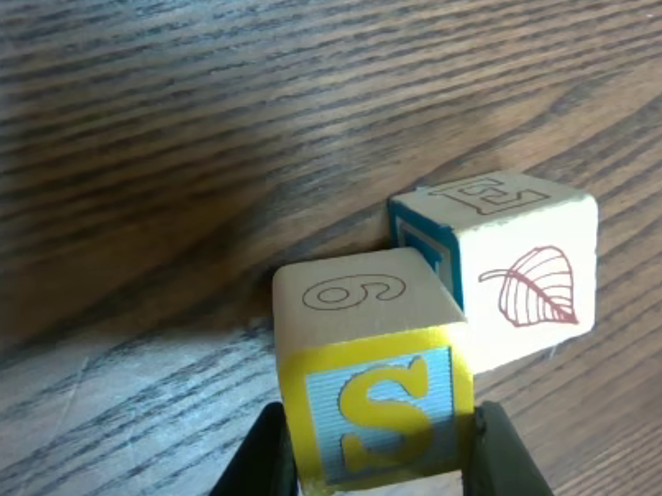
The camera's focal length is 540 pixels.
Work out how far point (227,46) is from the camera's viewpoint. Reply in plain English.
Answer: Looks like 9.7 centimetres.
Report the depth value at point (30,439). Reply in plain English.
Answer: That's 10.7 centimetres.
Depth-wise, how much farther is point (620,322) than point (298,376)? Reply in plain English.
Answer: Estimated 7.2 centimetres.
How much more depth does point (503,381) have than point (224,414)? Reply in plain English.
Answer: 2.3 centimetres, approximately.
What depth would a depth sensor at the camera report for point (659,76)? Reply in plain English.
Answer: Its depth is about 12.7 centimetres.
